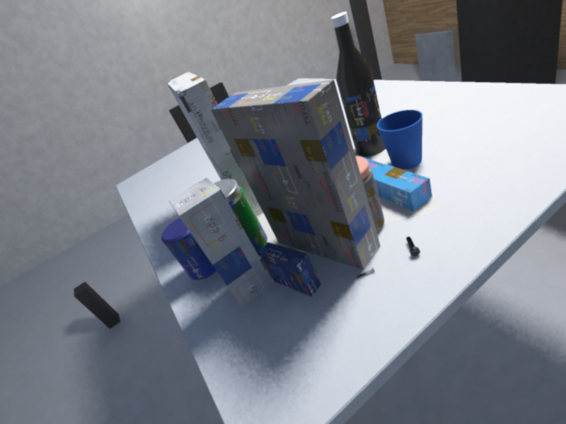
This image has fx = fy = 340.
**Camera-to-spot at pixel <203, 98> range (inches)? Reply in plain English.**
The spot at pixel <203, 98> is at a depth of 24.5 inches.

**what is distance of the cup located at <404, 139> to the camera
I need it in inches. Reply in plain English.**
The camera is separated from the cup located at <404, 139> by 25.6 inches.

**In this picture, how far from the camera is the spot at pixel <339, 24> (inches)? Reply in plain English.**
Looking through the camera, the spot at pixel <339, 24> is about 25.8 inches away.

